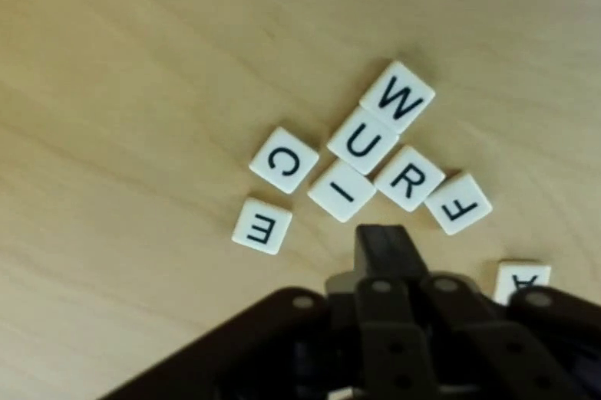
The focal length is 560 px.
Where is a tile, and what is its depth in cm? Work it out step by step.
Location: (284, 160)
Edges: (262, 145), (305, 176)
Apparent size = sqrt((305 - 262)^2 + (176 - 145)^2) = 53 px
Physical size: about 1.9 cm
Distance = focal length * physical size / apparent size = 560 * 1.9 / 53 = 20.1 cm
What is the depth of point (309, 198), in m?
0.209
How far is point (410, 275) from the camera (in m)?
0.136
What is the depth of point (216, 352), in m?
0.103
